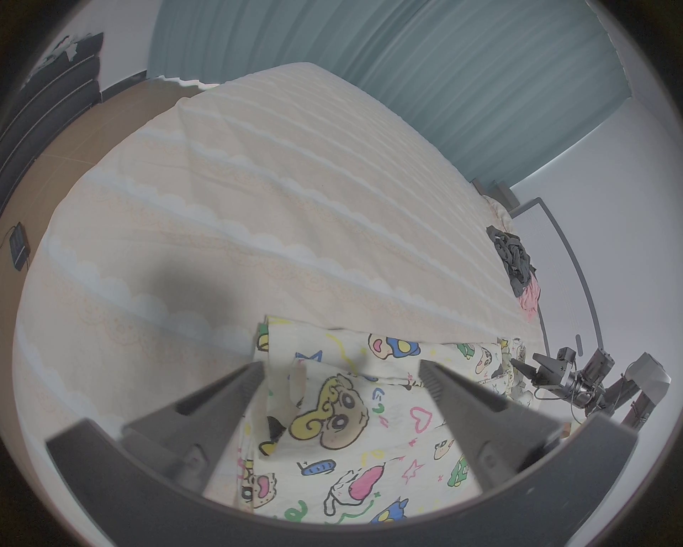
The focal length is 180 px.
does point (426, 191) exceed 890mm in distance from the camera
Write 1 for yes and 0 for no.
0
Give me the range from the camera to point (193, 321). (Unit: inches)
3.7in
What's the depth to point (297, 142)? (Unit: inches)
8.7in
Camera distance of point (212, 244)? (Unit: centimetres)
11.9cm
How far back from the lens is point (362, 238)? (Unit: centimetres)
20.3cm
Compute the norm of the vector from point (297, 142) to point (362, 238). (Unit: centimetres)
16.6cm
